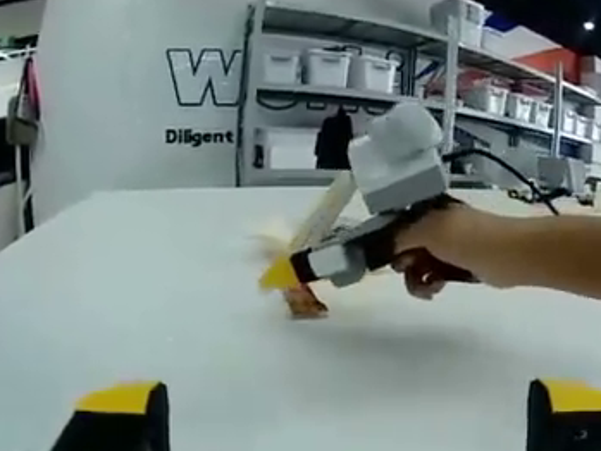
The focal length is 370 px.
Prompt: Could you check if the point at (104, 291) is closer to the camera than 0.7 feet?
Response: No.

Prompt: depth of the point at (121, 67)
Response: 7 feet.

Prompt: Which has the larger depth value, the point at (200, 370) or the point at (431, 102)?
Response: The point at (431, 102).

